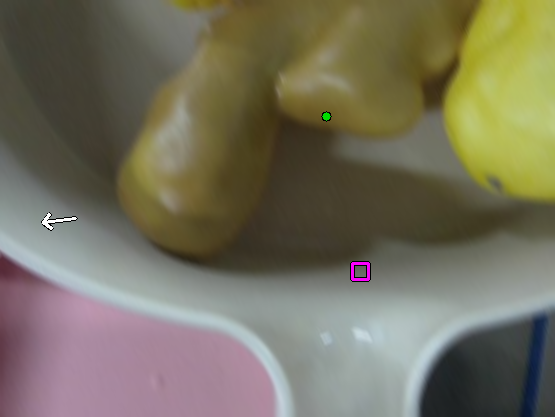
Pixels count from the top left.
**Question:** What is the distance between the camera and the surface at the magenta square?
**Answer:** 16.2 cm

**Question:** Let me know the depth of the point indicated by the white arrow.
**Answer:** 15.1 cm

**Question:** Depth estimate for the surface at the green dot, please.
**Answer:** 15.9 cm

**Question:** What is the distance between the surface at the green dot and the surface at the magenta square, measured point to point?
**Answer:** 4.1 cm

